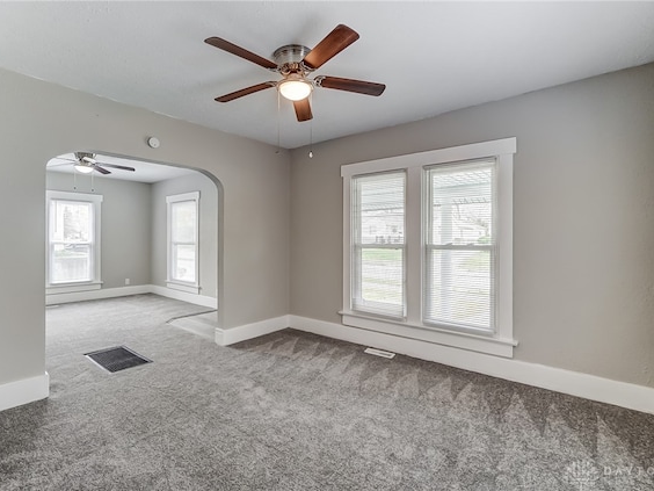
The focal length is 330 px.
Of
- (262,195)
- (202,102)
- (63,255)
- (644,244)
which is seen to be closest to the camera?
(644,244)

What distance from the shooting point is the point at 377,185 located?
12.7 ft

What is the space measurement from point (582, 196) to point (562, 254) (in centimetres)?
48

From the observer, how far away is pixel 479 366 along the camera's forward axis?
124 inches

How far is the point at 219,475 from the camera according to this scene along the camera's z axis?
1.78 meters

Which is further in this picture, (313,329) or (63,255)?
(63,255)

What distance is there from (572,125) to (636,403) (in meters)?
2.15

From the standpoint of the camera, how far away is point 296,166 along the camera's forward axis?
4.64 m

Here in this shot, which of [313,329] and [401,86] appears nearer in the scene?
[401,86]

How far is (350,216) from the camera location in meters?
4.06

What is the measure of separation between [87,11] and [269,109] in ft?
5.32

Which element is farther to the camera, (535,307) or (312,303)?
(312,303)

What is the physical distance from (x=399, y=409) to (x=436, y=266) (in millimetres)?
1491

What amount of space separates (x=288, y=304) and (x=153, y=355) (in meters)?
1.80

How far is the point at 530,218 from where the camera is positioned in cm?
290

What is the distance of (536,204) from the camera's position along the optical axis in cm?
287

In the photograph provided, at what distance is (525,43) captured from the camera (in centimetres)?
218

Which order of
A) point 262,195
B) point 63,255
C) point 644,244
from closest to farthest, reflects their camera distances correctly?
point 644,244, point 262,195, point 63,255

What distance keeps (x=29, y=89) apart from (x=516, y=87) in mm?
3889

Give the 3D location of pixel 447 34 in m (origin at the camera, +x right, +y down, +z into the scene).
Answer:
(0.75, -1.31, 2.08)

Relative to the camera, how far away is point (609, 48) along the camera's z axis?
7.33ft

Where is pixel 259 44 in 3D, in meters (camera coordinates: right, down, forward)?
(-0.45, -1.31, 2.17)

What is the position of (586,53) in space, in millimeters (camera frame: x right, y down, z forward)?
(1770, -1307, 2302)
